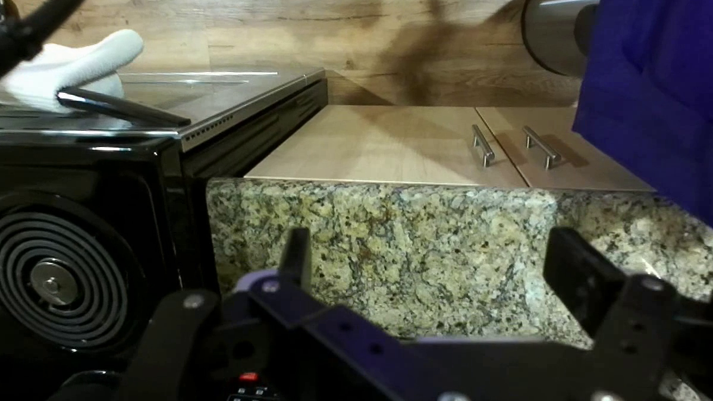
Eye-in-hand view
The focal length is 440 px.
I'd like the distance from the camera to the purple bag at (663, 94). (Unit: m) Return JSON.
Answer: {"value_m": 0.402}
For my depth test, please say which of the stove at (115, 177) and the spot at (380, 308) is the farther object. Return JSON.
Answer: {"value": "spot at (380, 308)"}
Report the point-to-point distance between the stove at (115, 177) and the granite counter at (407, 248). (Unit: m) Return JSON.
Answer: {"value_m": 0.334}
I'd like the distance from the camera to the spot at (501, 93). (Unit: m) Return JSON.
Answer: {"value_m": 1.205}
Can you tell if the spot at (559, 37) is more than 0.5 m away from the camera? Return JSON.
Answer: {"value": true}
What's the camera's distance to the spot at (342, 259)? (Unit: m) Return JSON.
Answer: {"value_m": 0.534}
How far back from the lens is the spot at (600, 297)? (Unit: m) Return JSON.
Answer: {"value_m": 0.129}
